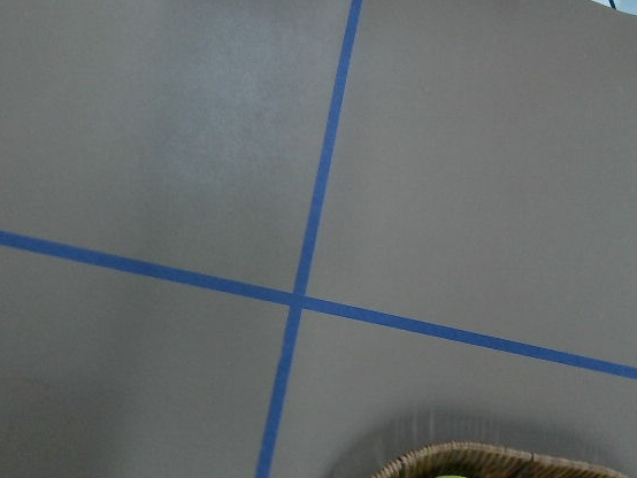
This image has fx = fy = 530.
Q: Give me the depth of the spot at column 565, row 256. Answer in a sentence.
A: The spot at column 565, row 256 is at a depth of 49.4 cm.
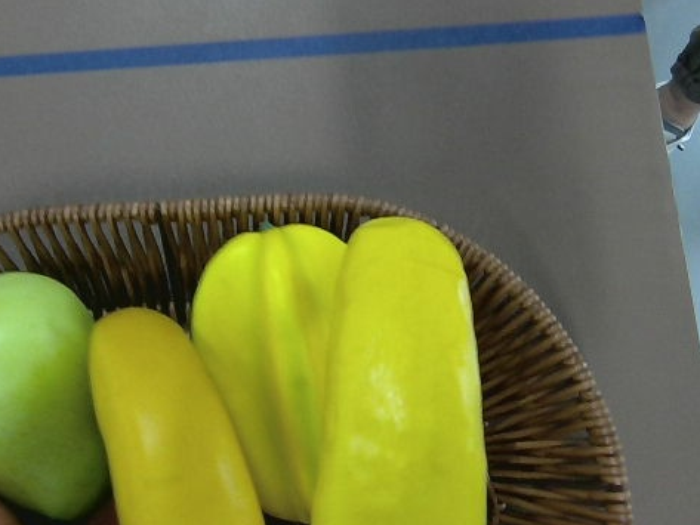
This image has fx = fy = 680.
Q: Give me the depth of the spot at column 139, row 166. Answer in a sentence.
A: The spot at column 139, row 166 is at a depth of 29.4 cm.
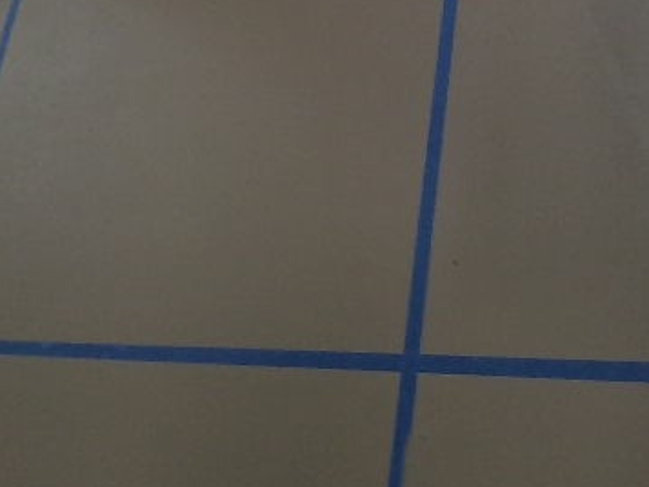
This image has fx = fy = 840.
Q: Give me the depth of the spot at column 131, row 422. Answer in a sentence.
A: The spot at column 131, row 422 is at a depth of 54.2 cm.
